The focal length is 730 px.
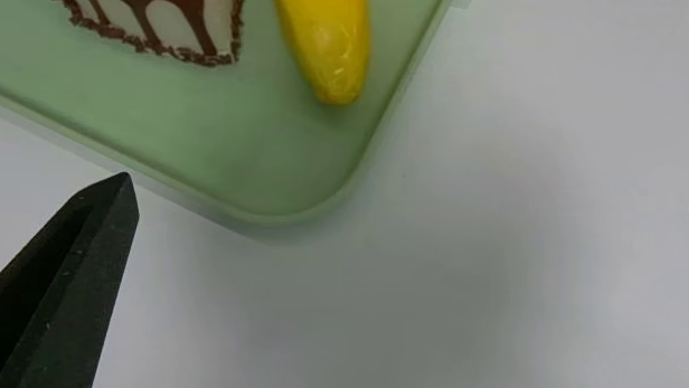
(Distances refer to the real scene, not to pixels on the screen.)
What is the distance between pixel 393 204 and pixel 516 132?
5.1cm

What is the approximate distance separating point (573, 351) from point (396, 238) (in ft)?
0.230

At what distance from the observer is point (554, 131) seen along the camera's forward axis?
0.260 meters

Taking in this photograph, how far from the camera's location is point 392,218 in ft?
0.838

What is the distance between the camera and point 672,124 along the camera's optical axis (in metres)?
0.258

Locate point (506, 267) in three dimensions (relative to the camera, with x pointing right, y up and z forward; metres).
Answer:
(0.055, -0.025, 0.248)

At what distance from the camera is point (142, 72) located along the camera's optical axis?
0.276 m

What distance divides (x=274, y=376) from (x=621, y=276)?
0.122 meters

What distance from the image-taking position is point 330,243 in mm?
255

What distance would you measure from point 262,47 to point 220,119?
3.2 centimetres

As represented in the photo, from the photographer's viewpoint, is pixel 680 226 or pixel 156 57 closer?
pixel 680 226

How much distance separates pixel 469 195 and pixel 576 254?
42mm

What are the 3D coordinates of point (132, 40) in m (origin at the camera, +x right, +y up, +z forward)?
(-0.078, 0.056, 0.270)

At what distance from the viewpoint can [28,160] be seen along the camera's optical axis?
0.272m

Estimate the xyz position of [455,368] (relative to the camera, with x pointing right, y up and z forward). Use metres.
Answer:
(0.037, -0.058, 0.239)

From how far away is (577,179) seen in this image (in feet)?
0.835

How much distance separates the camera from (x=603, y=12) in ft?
0.892

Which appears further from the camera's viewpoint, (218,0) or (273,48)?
(273,48)

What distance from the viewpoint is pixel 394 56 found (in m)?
0.271

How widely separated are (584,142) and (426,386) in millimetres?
102
